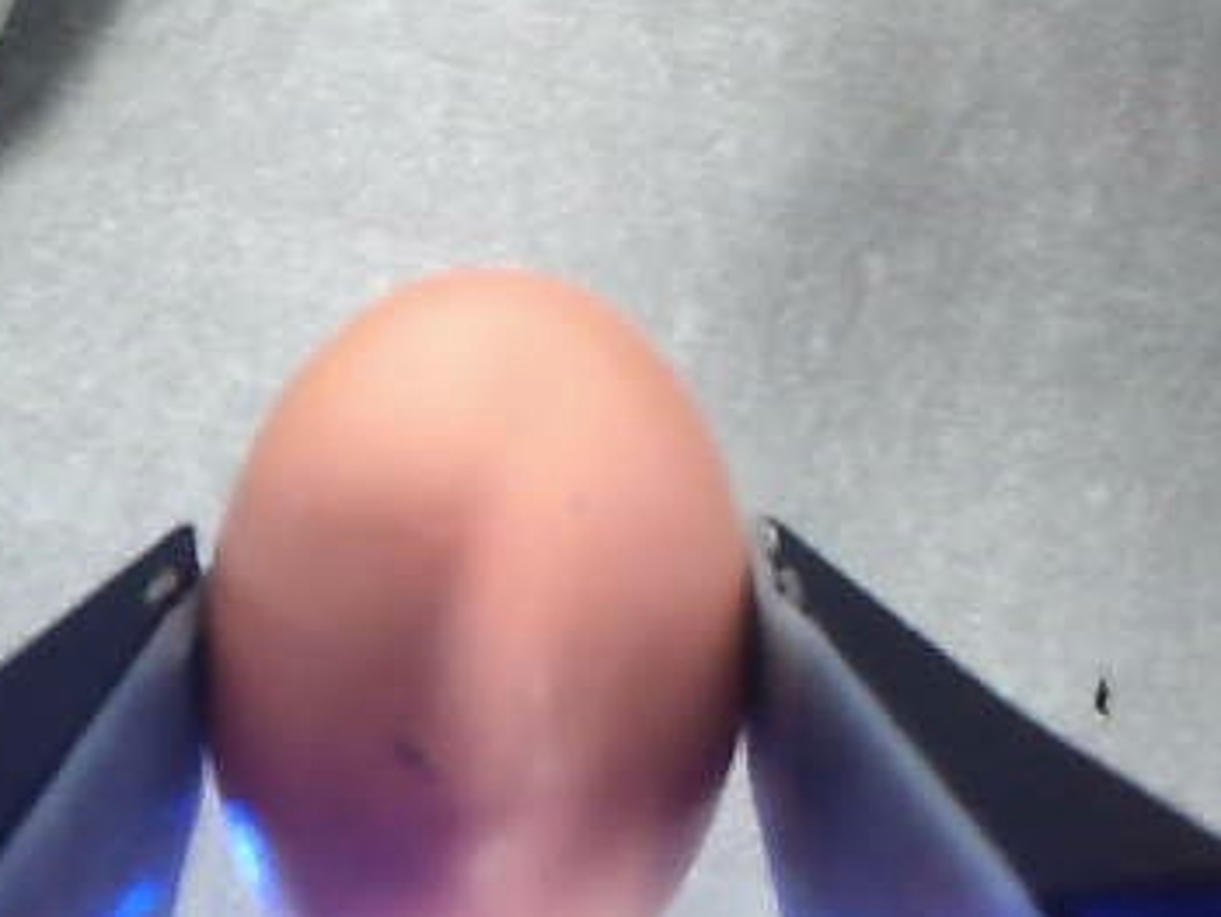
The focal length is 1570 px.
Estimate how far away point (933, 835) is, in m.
0.096
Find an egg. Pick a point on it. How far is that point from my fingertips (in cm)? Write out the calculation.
Where the fingertips would meet: at (476, 566), depth ≈ 13.4 cm
Egg: at (476, 597), depth ≈ 10.8 cm
Forward = object depth − fingertip depth = 10.8 − 13.4 = -2.6 cm
Right of the fingertips ≈ 0.0 cm
Down from the fingertips ≈ -0.3 cm
Straight-line distance = √(forward² + right² + down²) = √((-2.6)² + 0.0² + (-0.3)²) = 2.6 cm
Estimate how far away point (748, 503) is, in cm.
27.8
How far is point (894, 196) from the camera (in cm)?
28.2
